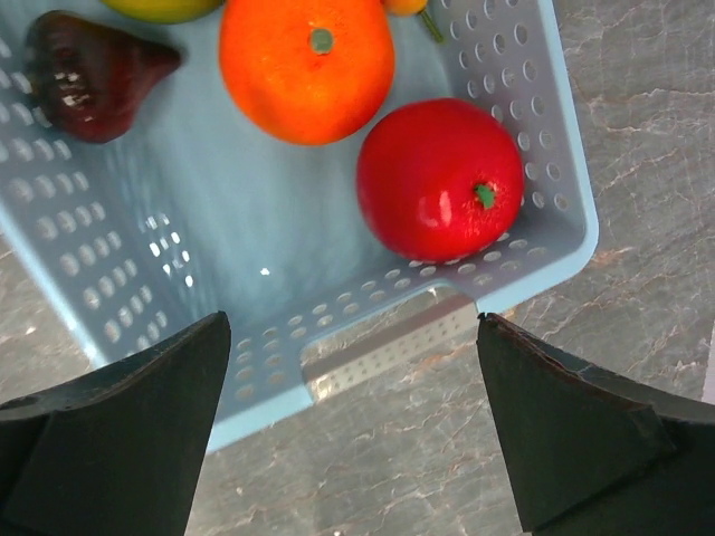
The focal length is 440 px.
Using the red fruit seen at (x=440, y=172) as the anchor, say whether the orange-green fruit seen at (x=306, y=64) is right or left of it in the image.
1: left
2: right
1
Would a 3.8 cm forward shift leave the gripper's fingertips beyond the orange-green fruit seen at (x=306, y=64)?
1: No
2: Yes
1
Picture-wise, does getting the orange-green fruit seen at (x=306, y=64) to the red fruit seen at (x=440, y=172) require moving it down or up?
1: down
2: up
1
